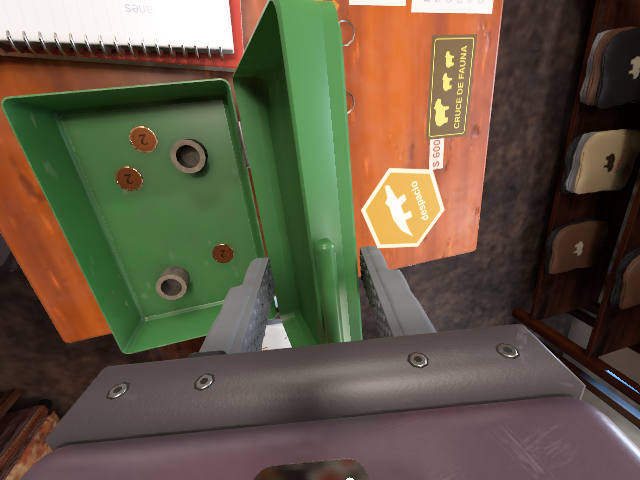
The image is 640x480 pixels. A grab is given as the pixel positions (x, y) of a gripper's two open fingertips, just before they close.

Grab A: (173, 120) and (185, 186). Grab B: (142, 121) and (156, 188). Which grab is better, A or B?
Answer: A

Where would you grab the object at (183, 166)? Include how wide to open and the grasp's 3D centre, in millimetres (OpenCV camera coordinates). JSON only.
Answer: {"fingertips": [[175, 129], [206, 178]], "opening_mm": 53, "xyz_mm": [-132, -87, 293]}

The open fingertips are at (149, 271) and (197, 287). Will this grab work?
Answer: Yes

